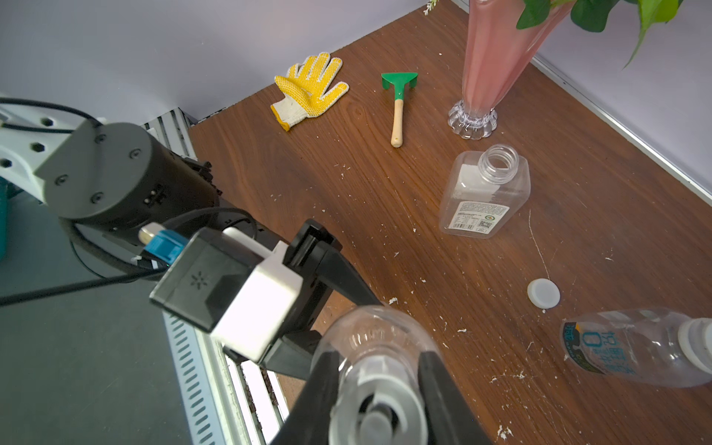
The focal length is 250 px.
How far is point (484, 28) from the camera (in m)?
0.323
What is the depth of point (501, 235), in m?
0.414
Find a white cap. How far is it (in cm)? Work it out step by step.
Position in the image: (545, 295)
Endpoints: (533, 303), (553, 283)
Apparent size = sqrt((553 - 533)^2 + (303 - 283)^2) = 28 px
True size: about 4.4 cm
Distance from the camera = focal length * true size / apparent size = 250 * 4.4 / 28 = 39.3 cm
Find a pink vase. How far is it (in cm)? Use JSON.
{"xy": [503, 47], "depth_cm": 32.7}
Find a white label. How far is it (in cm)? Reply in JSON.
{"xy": [478, 217], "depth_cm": 34.8}
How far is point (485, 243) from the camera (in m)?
0.411
